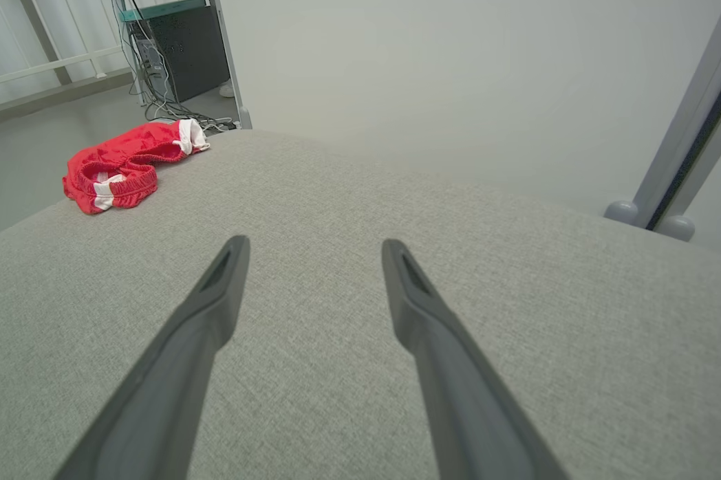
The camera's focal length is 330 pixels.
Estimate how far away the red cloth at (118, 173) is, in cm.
43.7
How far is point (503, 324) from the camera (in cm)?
20.6
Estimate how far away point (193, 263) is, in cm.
28.5
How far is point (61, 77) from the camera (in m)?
2.493
